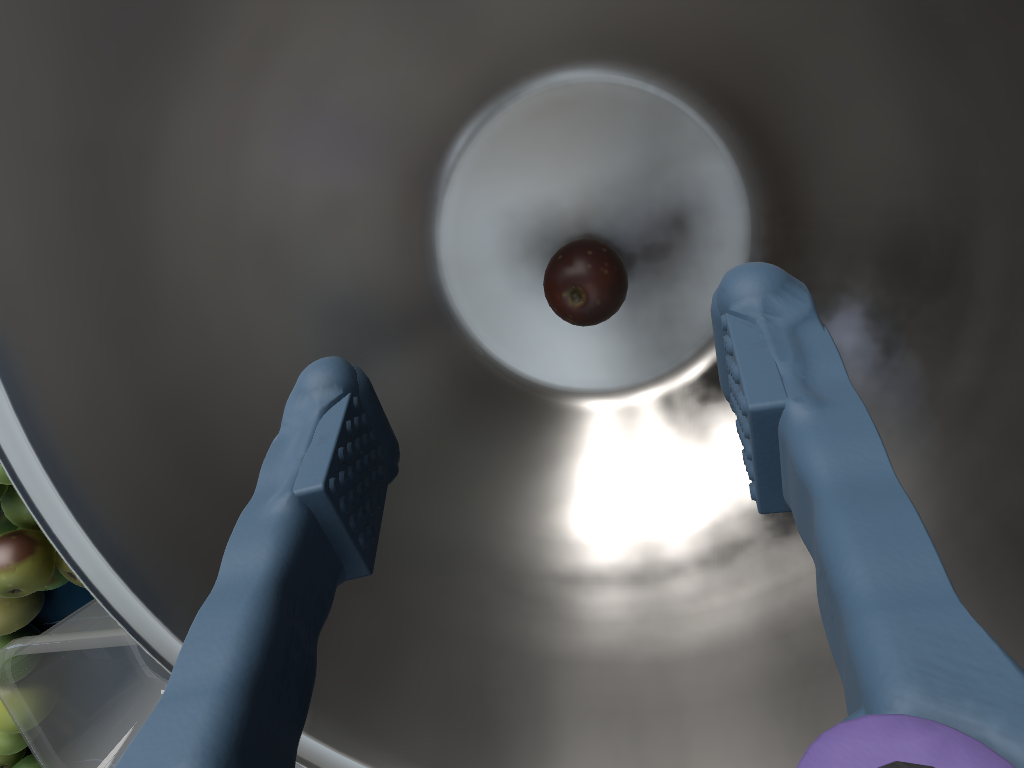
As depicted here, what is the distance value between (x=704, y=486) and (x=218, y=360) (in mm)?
162

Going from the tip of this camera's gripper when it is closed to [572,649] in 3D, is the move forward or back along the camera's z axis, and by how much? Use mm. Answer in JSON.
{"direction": "forward", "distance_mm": 70}

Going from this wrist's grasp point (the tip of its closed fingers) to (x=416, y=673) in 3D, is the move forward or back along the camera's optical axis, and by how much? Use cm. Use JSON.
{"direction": "forward", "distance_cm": 5.9}

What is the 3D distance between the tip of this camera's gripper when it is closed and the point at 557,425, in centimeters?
11.5

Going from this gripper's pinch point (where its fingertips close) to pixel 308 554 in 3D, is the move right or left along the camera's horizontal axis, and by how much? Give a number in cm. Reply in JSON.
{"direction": "left", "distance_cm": 3.8}

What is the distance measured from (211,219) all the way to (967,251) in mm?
208

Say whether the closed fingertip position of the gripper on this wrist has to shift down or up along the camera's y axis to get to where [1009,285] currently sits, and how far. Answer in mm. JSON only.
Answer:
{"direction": "up", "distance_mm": 23}

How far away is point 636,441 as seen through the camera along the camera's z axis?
240mm

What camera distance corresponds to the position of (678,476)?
23.0 centimetres

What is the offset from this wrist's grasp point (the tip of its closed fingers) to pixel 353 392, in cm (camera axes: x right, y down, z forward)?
(-3.7, 0.3, -0.5)

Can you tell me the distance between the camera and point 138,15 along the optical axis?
15.3 cm

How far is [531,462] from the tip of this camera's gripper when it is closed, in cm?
11.3

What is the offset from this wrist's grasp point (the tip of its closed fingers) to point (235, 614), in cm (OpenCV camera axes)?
(-4.3, 3.2, -4.8)

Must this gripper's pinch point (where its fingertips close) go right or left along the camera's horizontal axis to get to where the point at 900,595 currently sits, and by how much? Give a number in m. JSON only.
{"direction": "right", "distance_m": 0.032}

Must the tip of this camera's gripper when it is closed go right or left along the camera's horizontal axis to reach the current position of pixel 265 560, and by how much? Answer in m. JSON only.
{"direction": "left", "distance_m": 0.042}

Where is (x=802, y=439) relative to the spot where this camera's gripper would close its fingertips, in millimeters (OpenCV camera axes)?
(32, 9, -48)

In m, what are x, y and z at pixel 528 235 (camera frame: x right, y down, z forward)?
(0.006, -0.053, 0.236)

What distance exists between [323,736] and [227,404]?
9.9 centimetres

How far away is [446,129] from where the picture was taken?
0.22 m

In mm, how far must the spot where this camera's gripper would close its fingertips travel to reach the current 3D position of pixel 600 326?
111
